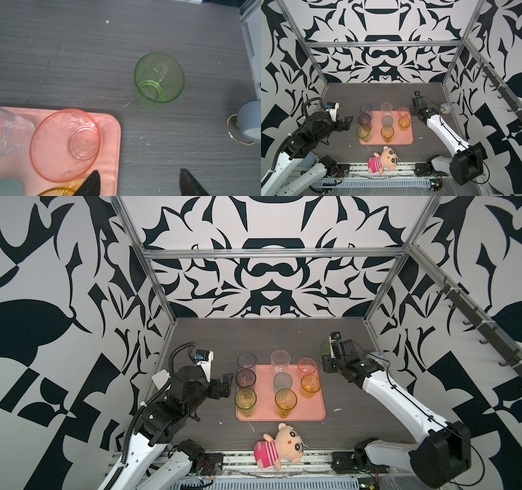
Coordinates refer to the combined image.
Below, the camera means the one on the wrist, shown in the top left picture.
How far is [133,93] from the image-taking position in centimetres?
29.1

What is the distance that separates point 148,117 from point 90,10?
30.0 cm

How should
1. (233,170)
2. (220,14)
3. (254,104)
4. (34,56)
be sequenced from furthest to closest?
(220,14) → (34,56) → (233,170) → (254,104)

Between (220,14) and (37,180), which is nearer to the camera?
(37,180)

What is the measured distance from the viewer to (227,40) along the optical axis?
1.155ft

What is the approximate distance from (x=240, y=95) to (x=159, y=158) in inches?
9.91

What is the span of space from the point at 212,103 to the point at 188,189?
27.0cm

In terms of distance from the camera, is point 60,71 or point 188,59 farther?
point 188,59

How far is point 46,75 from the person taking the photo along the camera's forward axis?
294mm

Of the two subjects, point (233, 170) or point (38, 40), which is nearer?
point (233, 170)

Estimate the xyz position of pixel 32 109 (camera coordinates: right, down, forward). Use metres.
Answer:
(-0.183, 0.020, 0.259)

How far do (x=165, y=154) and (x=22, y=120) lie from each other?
0.281 meters

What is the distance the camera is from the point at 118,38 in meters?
0.332

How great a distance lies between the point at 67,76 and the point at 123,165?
0.689 feet

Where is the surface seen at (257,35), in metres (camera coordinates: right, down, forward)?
(0.404, -0.186, 0.386)

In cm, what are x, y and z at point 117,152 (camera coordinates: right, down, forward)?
(-2.4, 9.8, 25.1)

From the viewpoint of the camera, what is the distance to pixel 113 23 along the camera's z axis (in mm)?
345

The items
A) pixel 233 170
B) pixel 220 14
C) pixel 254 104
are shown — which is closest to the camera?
pixel 254 104

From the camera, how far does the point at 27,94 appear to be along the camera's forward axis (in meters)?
0.281

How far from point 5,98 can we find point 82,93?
0.146 m

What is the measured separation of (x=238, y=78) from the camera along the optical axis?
318mm

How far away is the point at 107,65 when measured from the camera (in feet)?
1.011

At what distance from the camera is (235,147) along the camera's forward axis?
0.267 m
